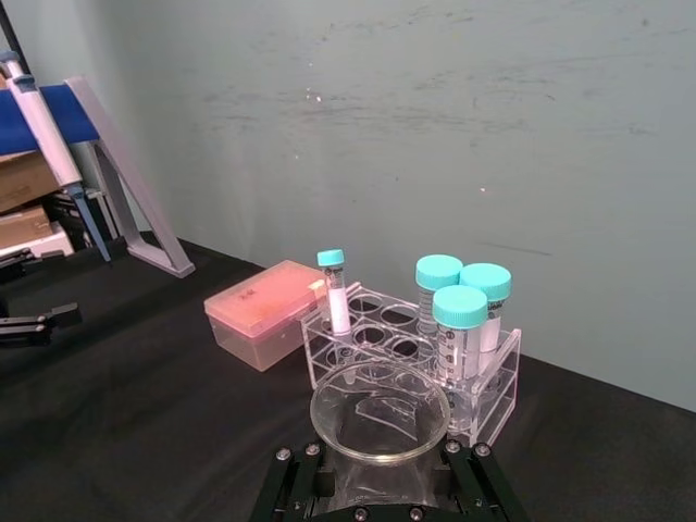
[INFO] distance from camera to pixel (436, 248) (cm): 75.5
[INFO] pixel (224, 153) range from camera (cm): 104.3
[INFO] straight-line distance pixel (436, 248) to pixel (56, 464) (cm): 59.9
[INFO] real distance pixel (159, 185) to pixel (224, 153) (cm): 40.8
